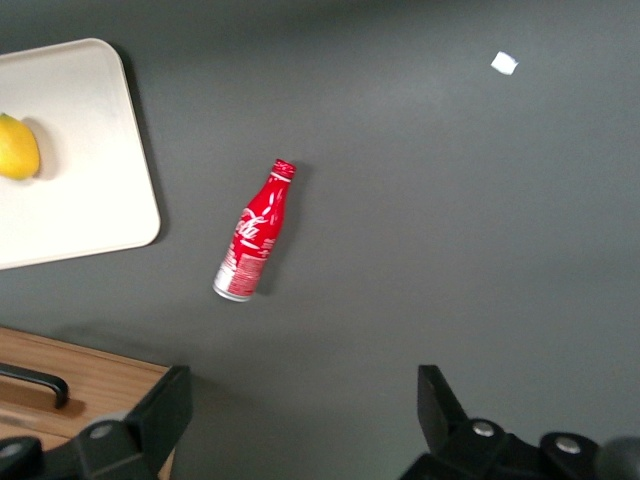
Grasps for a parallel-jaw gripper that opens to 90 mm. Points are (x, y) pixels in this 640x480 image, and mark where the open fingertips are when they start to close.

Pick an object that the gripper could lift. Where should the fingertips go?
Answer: [[234, 218], [285, 240]]

